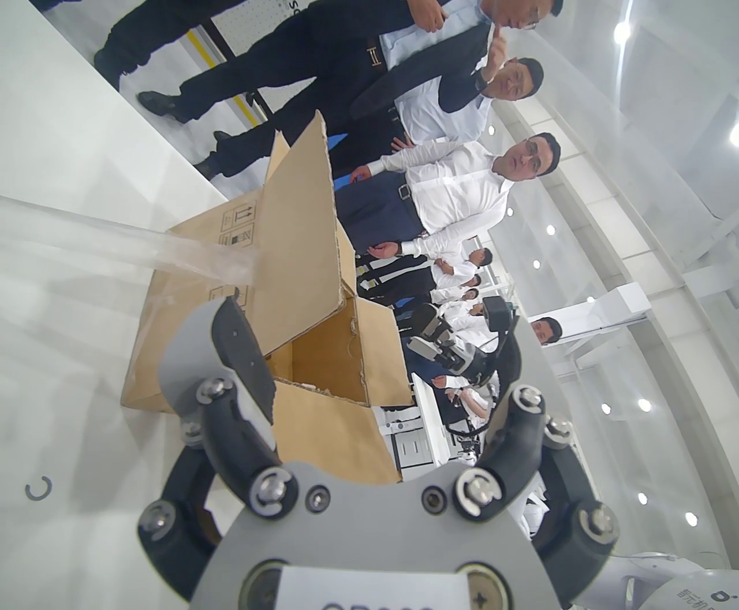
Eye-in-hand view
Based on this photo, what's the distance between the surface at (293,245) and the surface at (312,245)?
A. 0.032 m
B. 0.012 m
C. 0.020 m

A

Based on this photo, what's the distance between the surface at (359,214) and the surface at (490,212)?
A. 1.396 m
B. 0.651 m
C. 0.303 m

B

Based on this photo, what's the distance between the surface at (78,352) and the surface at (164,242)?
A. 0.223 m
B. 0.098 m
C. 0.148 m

C

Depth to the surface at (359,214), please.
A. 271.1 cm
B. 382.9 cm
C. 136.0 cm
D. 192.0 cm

C

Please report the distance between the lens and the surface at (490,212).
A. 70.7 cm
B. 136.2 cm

B

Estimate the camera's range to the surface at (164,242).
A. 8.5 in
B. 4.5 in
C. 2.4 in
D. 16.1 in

A

